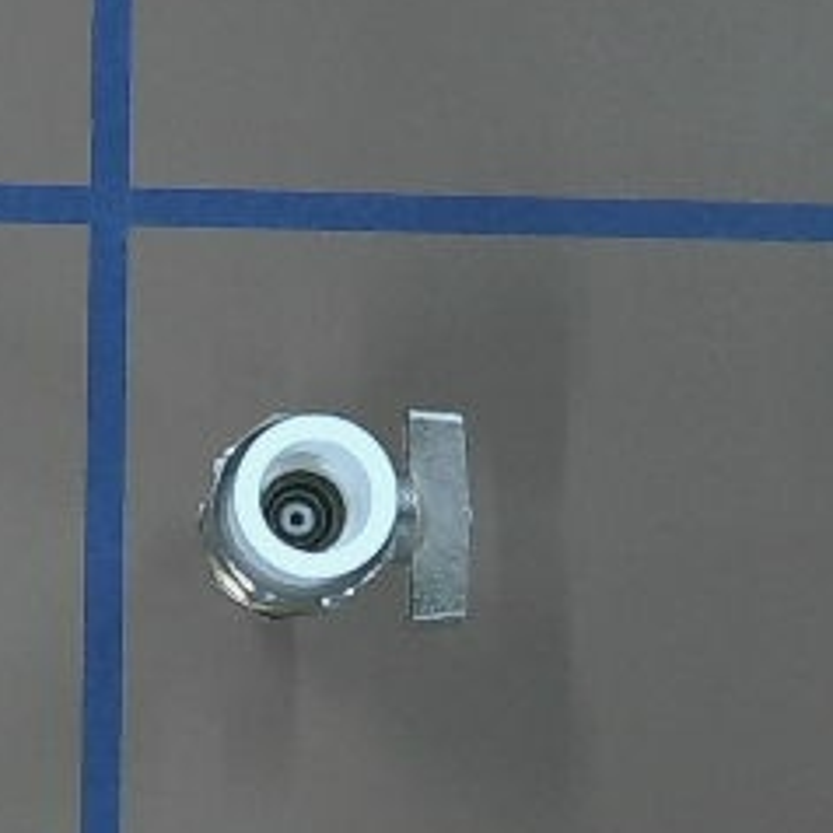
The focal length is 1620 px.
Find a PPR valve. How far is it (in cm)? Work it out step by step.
Pixel: (313, 512)
Edge pixels: (336, 414), (336, 607)
Size in pixels = 607 - 414 = 193 px
True size ~ 4.0 cm
Depth = focal length * true size / size in pixels = 1620 * 4.0 / 193 = 33.6 cm
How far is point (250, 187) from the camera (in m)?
0.42
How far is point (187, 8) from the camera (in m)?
0.42
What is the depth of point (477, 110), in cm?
42.5
